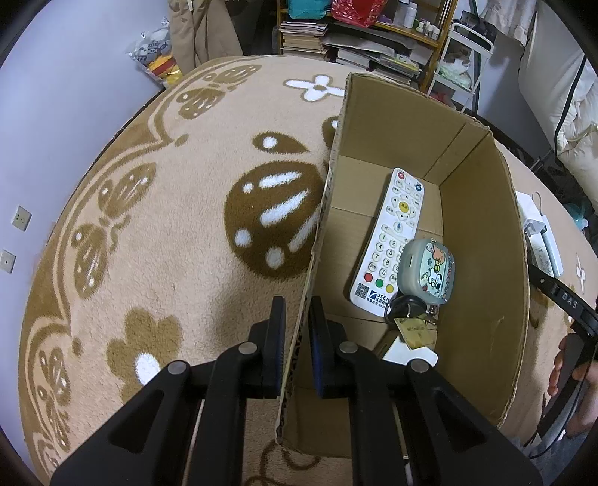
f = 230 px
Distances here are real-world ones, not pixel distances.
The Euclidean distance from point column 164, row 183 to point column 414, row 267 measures twenty-eight centimetres.
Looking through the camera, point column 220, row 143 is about twenty-five centimetres away.
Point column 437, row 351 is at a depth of seventeen centimetres.
